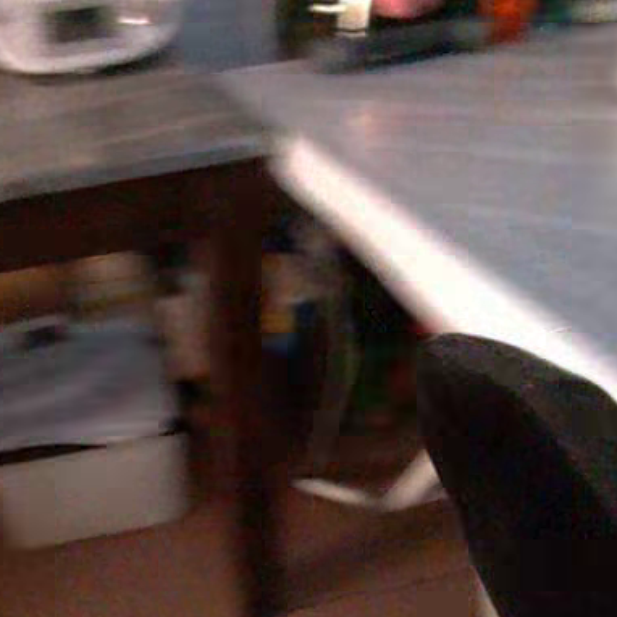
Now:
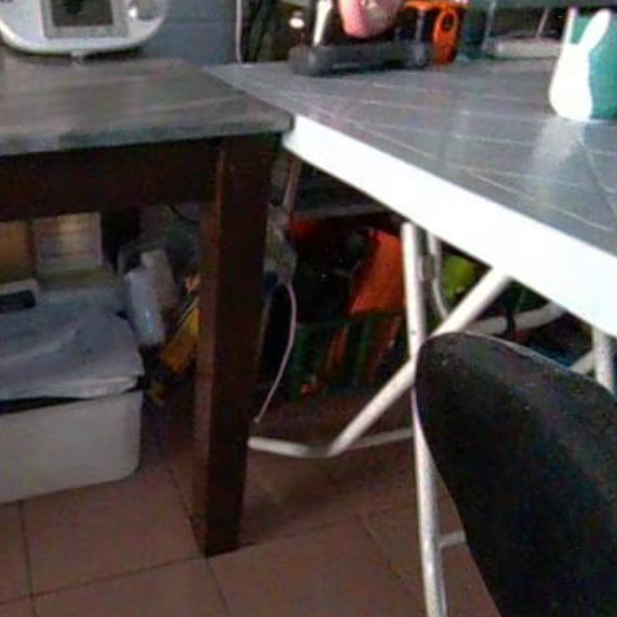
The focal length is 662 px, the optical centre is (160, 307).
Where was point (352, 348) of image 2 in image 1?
hidden
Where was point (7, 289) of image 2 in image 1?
[39, 323]
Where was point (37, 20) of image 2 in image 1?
[37, 39]
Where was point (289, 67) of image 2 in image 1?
[309, 65]
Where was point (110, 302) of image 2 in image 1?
[149, 333]
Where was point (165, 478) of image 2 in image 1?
[214, 523]
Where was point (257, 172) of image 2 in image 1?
[252, 200]
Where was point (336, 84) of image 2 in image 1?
[361, 83]
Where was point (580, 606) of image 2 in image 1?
on the gripper
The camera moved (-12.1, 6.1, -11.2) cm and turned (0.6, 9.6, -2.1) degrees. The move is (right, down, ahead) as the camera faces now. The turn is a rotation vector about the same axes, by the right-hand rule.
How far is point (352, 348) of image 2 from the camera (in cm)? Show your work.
Match in image 1: hidden, so can't triangulate
Depth by eye ≈ 133.2 cm
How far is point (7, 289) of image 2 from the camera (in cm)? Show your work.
Match in image 1: (39, 323)
Lens distortion: small
With the camera's turn undone = (39, 323) rotated by (-0.6, -9.6, 2.1) degrees = (-81, 324)
Parallax in x = -81 - 7 = -88 px
Pixels from centre = -81 - 160 = -241 px
Depth = (focal length · move right - pixels from centre · move ahead) / parallax = (662 · (-12.1) - (-241) · (-11.2)) / (-88) = (-8010.2 - 2699.2) / (-88) = -10709.4 / (-88) = 121.7 cm
